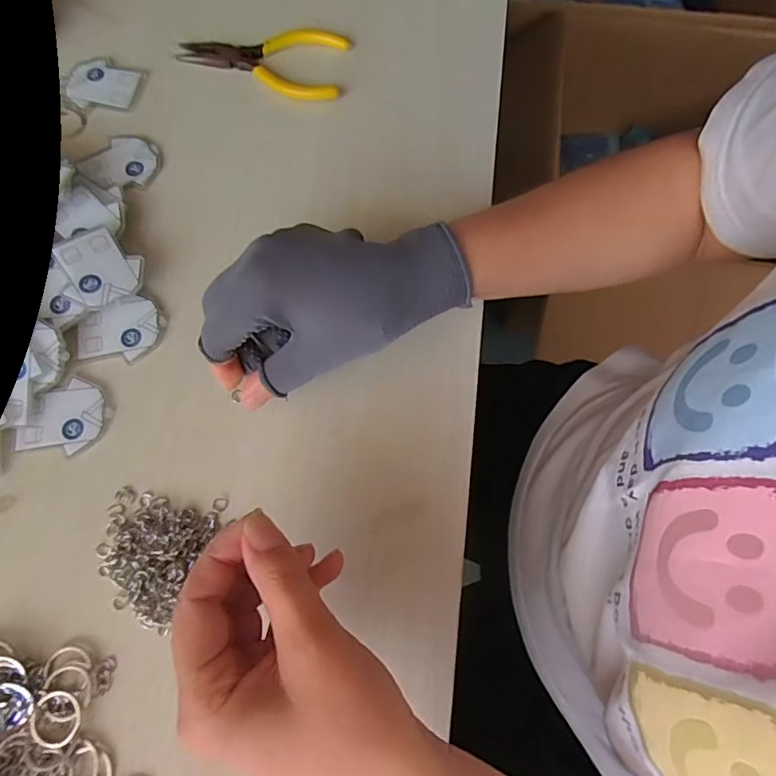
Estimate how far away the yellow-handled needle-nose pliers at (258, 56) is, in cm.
38.5
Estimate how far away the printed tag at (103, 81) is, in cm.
37.9
